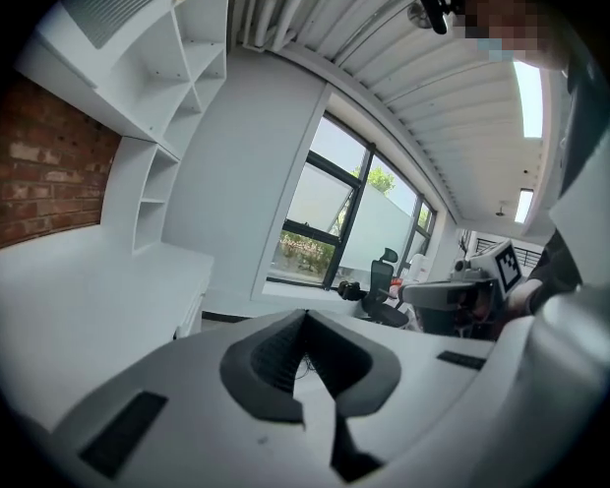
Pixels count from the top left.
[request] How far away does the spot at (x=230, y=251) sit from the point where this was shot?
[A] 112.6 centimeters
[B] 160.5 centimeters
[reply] A
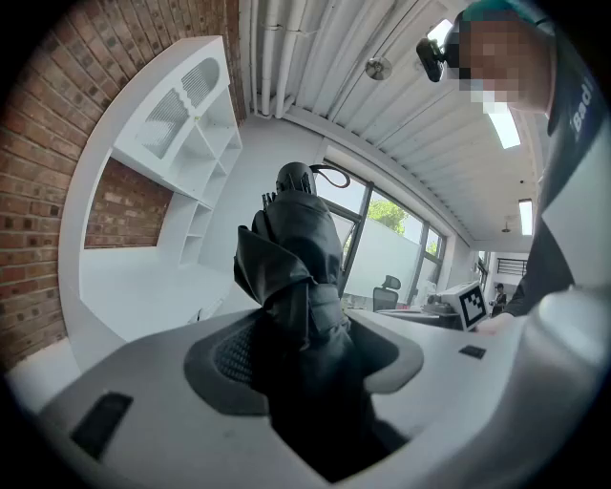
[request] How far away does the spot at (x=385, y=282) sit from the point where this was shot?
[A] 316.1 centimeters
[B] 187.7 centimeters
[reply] B
